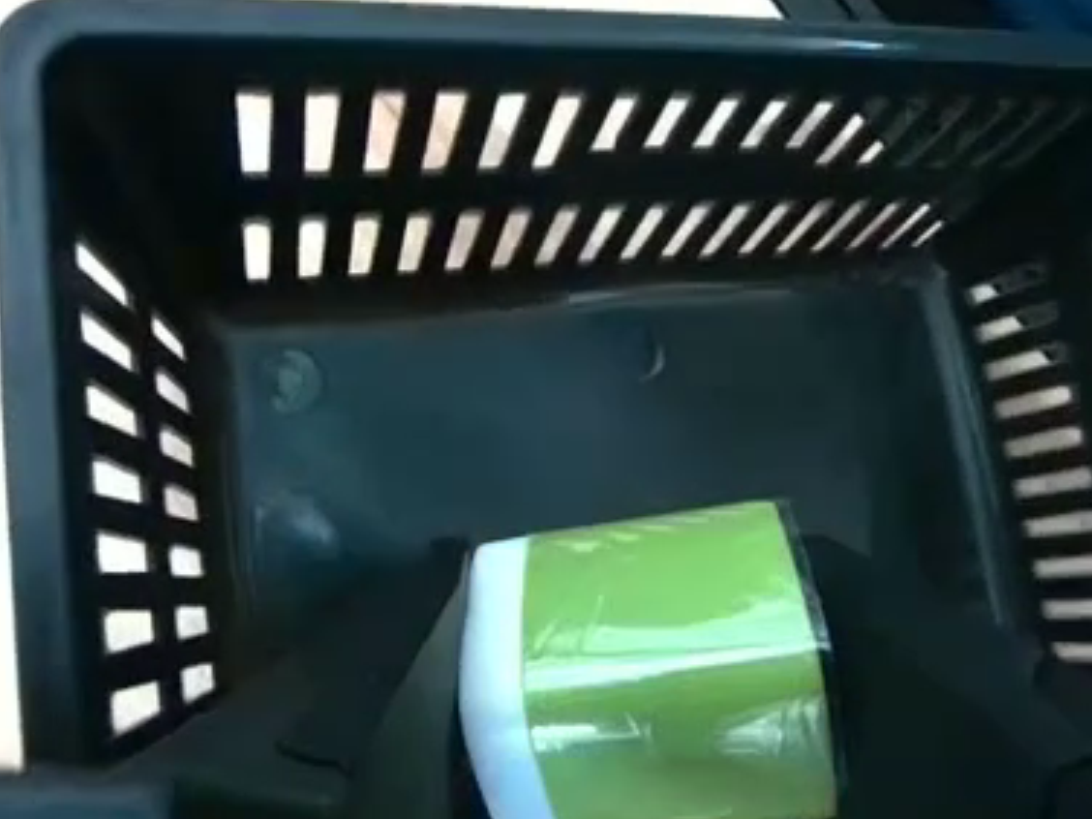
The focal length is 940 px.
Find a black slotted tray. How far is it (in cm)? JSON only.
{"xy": [143, 489], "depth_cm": 10.3}
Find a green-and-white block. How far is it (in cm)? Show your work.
Pixel: (649, 675)
Opposite edges: (459, 713), (823, 657)
Size in the image = sqrt((823 - 459)^2 + (713 - 657)^2) = 368 px
Physical size ≈ 3.4 cm
Depth = focal length * physical size / size in the image = 940 * 3.4 / 368 = 8.7 cm
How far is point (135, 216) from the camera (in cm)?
10.6
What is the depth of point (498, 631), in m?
0.091
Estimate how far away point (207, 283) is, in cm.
12.5
